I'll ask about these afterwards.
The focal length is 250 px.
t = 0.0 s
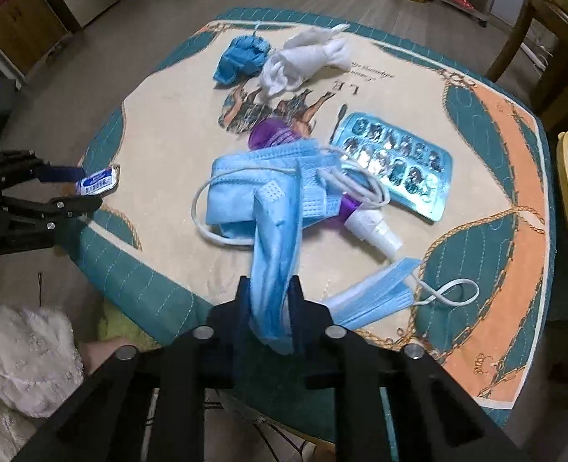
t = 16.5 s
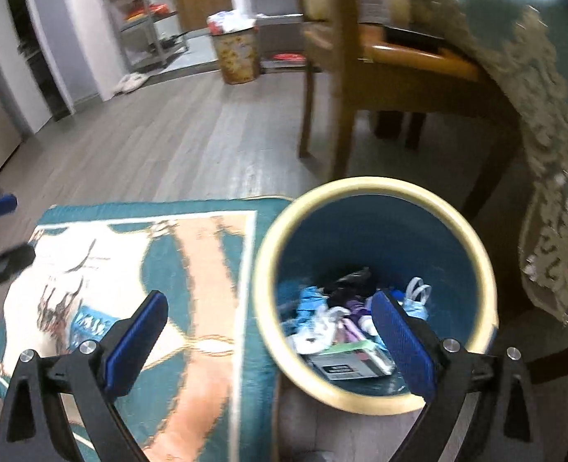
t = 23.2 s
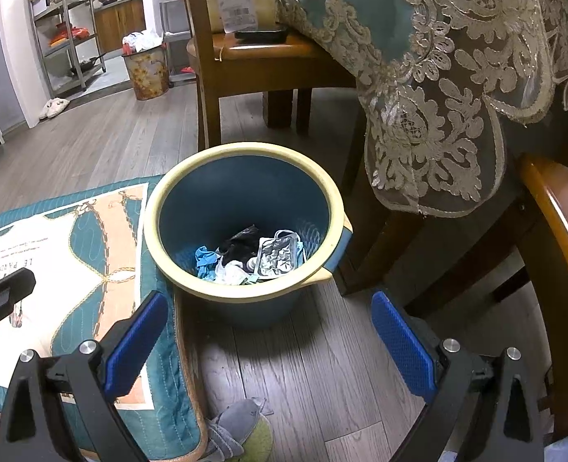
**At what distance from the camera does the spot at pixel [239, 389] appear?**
Approx. 39.7 cm

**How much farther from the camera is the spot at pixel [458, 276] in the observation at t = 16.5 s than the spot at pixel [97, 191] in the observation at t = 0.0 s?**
6.9 cm

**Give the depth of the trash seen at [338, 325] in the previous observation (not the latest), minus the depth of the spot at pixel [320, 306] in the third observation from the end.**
25.5 cm

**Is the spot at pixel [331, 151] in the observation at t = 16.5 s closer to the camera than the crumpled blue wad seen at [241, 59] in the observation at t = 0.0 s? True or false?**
False

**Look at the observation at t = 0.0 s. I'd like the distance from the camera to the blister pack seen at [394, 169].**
Approx. 17.0 cm

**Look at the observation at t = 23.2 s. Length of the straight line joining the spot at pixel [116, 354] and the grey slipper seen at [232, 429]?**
Approx. 32.6 cm

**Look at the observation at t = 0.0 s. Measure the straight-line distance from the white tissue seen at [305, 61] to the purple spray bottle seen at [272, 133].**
Approx. 9.2 cm

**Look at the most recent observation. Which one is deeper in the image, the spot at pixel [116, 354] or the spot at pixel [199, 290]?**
The spot at pixel [199, 290]

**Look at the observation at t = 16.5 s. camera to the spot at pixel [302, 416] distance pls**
Approx. 35.7 cm

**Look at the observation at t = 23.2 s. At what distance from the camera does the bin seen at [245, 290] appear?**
Approx. 24.4 cm

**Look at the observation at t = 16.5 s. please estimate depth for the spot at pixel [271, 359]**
Approx. 22.0 cm

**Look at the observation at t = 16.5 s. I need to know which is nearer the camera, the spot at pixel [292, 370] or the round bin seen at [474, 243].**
The spot at pixel [292, 370]

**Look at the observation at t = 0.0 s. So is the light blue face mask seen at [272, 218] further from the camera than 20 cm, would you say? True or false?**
False

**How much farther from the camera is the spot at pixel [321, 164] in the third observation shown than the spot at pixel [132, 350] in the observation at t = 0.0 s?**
72.9 cm

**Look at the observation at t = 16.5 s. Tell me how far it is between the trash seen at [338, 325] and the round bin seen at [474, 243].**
Approx. 22.2 cm

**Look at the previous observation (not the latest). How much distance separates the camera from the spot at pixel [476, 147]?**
Approx. 74.0 cm

